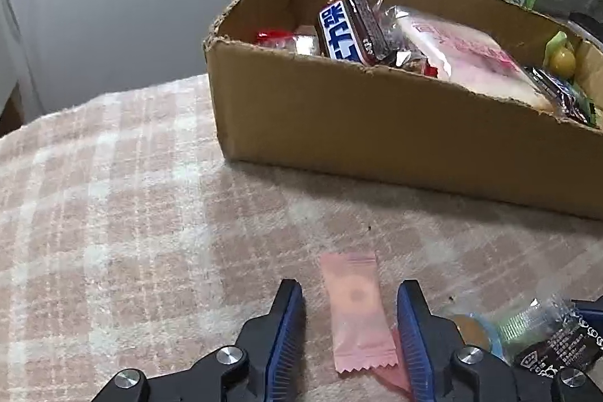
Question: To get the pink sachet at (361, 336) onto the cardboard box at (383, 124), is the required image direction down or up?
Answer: up

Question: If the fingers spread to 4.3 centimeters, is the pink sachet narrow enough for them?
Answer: yes

